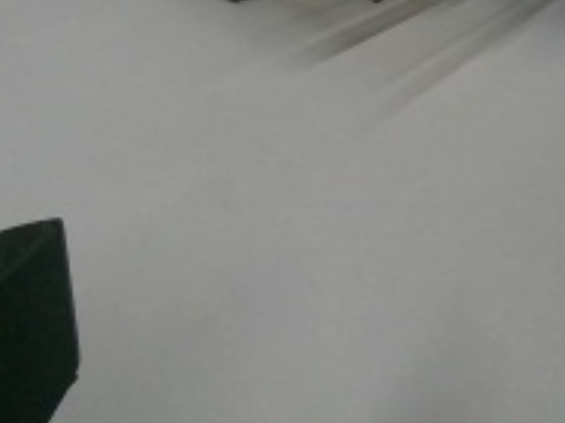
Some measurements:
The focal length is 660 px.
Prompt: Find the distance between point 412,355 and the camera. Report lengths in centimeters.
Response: 18.1

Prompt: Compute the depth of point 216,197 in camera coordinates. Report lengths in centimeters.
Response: 21.0

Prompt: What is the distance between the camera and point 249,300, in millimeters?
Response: 184

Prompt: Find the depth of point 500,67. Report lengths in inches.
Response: 12.4

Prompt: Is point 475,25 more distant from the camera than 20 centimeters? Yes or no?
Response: yes

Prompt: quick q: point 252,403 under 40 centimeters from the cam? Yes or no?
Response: yes

